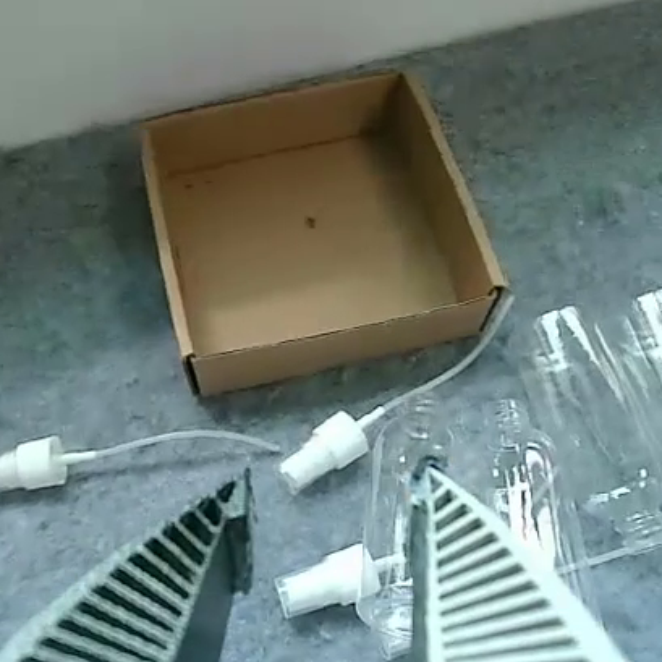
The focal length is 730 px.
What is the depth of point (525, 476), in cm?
34.0
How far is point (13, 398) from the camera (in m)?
0.38
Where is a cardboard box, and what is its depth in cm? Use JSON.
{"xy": [313, 243], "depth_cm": 41.0}
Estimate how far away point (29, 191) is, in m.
0.45
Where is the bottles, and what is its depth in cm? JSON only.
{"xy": [588, 403], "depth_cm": 35.3}
